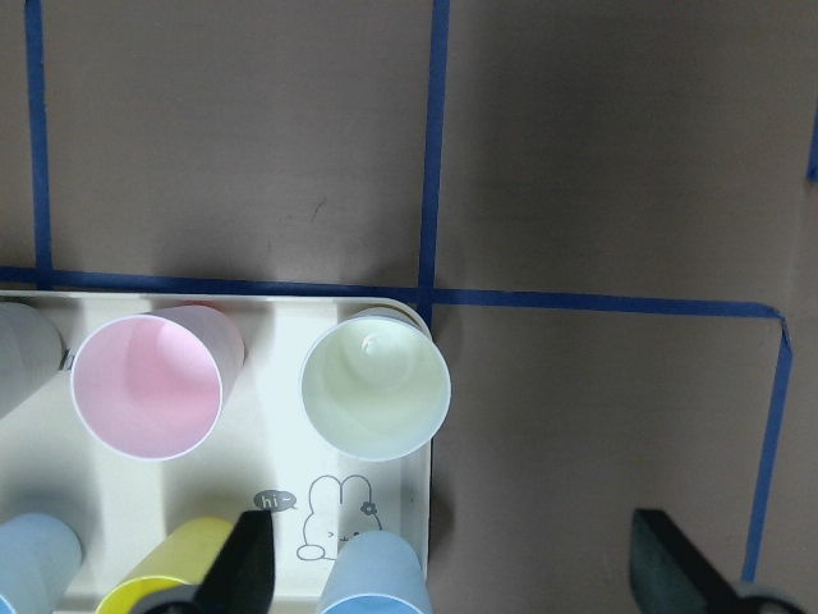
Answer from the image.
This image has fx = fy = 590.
| the cup seen at (155, 374) left-right relation to gripper | left |
| the cup seen at (155, 374) along-axis offset from fingertips | 7.8 inches |
